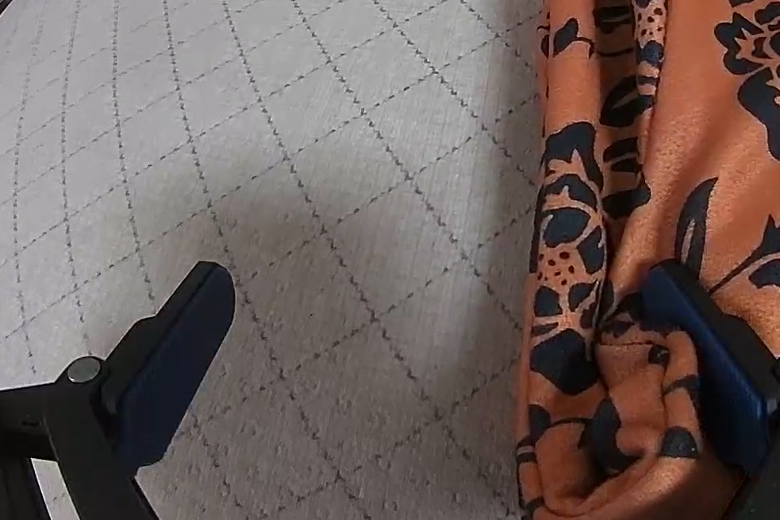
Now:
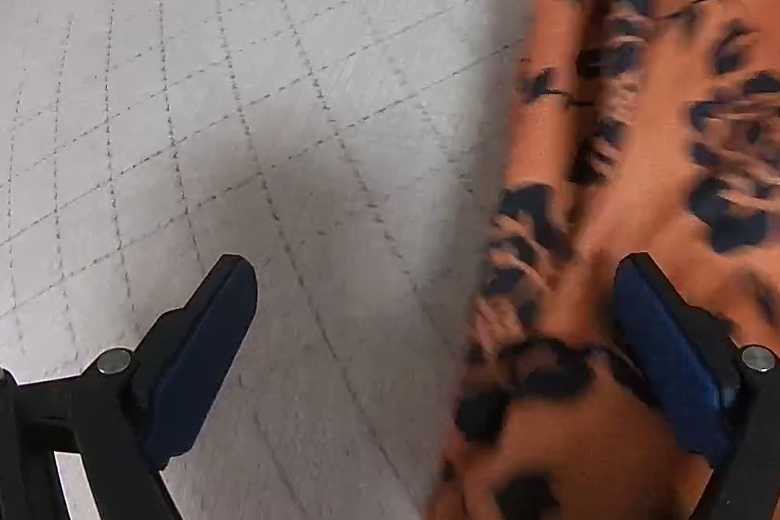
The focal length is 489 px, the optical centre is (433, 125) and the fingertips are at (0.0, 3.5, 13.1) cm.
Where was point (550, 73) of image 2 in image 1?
[572, 24]
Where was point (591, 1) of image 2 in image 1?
out of view
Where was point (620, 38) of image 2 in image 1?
out of view
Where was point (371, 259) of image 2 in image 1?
[415, 230]
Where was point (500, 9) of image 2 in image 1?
out of view
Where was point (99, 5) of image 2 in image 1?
[101, 20]
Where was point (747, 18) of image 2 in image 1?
out of view
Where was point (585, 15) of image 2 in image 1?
out of view
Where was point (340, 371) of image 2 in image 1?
[392, 356]
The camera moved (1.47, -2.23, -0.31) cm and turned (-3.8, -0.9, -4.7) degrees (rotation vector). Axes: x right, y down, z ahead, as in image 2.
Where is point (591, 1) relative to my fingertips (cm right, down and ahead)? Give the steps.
In image 1: out of view, so can't triangulate
Depth by eye ≈ 16.0 cm
Right of the camera ≈ 5.5 cm
Down from the camera ≈ -4.3 cm
From the fingertips = (right, down, depth) - fingertips = (5.5, -4.3, 16.0) - (0.0, 3.5, 13.1) = (5.5, -7.8, 2.9) cm
Between the fingers? no
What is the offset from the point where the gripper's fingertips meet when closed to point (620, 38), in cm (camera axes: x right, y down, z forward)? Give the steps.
In image 1: out of view, so can't triangulate
Depth by eye ≈ 13.7 cm
Right of the camera ≈ 5.6 cm
Down from the camera ≈ -2.6 cm
From the fingertips = (right, down, depth) - fingertips = (5.6, -2.6, 13.7) - (0.0, 3.5, 13.1) = (5.6, -6.1, 0.6) cm
Between the fingers? no
